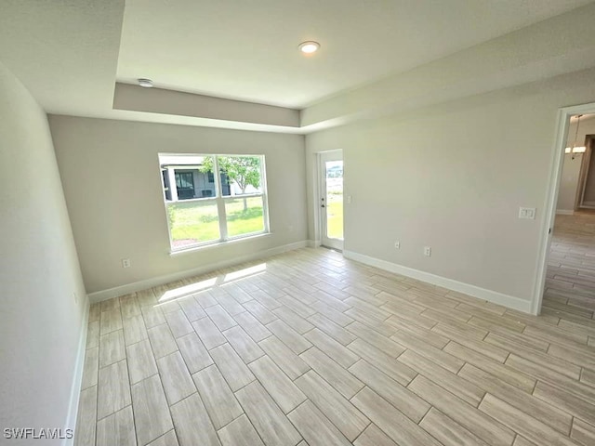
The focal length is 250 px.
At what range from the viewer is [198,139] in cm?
396

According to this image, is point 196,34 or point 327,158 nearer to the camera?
point 196,34

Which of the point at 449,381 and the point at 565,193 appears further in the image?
the point at 565,193

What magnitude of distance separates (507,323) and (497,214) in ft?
3.96

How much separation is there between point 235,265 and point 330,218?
2.22m

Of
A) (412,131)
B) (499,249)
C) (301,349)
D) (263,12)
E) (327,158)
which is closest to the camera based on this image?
(263,12)

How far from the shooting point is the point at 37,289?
1556 millimetres

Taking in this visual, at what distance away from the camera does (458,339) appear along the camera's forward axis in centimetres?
239

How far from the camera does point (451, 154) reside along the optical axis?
124 inches

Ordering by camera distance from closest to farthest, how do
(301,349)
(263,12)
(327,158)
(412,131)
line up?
(263,12) → (301,349) → (412,131) → (327,158)

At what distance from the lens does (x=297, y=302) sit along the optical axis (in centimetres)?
321

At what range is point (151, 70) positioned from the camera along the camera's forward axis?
2508 millimetres

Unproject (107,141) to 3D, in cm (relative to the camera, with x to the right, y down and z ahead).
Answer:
(-252, -108, 326)

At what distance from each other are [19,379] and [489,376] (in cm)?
295

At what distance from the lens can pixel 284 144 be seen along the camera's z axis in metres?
5.00

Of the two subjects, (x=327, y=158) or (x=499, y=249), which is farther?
(x=327, y=158)

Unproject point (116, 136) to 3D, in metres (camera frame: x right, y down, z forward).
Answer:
(-2.43, -1.17, 3.32)

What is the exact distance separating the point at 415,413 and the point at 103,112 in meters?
4.27

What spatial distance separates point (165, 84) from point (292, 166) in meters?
2.74

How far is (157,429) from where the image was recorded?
164cm

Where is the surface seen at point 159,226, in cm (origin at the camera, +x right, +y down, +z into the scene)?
(-213, 5, 380)

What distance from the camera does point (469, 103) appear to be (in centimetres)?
290

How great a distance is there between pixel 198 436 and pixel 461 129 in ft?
12.8
